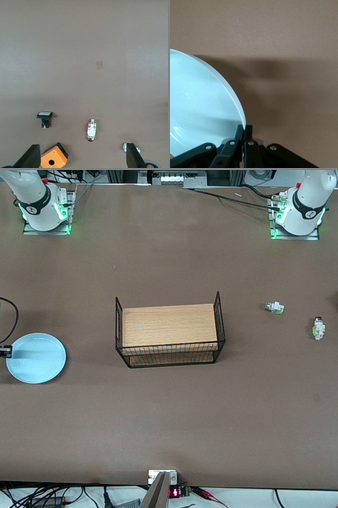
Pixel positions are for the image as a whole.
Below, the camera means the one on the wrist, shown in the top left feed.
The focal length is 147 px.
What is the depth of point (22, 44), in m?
0.546
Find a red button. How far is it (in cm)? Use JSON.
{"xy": [91, 130], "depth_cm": 54.1}
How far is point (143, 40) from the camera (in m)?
0.538
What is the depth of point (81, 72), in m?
0.554
